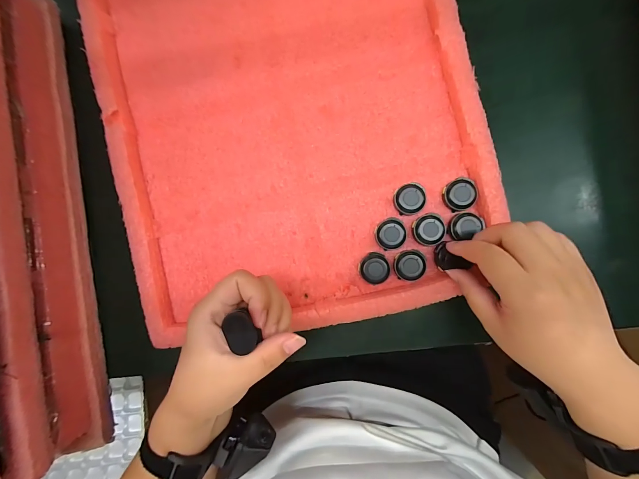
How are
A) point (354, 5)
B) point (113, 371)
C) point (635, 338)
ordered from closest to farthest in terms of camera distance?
point (354, 5) < point (113, 371) < point (635, 338)

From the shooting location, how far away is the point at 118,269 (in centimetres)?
35.3

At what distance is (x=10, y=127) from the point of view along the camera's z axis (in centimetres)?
25.4

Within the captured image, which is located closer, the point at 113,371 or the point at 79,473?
the point at 113,371

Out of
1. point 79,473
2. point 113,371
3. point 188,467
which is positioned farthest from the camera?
point 79,473

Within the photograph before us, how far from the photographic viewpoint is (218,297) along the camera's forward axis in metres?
0.204

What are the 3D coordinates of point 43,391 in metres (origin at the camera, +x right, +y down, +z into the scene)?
(-0.244, 0.134, 0.254)

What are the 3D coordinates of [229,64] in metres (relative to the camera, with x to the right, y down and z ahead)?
(-0.093, -0.182, 0.298)

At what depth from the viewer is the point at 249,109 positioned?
0.298 meters

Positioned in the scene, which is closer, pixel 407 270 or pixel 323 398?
pixel 407 270

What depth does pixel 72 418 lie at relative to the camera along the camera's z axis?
286mm

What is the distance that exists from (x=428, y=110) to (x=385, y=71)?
0.058m

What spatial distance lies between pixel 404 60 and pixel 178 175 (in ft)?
0.848

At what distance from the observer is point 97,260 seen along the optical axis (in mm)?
331

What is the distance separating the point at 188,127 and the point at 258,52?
4.20 inches

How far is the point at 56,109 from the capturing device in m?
0.305

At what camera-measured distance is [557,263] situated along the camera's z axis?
20.4 centimetres

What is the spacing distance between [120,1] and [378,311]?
16.39 inches

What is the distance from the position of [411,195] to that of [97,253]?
354 mm

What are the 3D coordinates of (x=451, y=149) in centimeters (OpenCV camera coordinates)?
(12.9, -8.8, 28.1)

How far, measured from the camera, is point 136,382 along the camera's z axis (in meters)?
0.360

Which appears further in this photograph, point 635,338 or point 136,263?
point 635,338

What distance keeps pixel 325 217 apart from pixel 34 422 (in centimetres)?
30.6
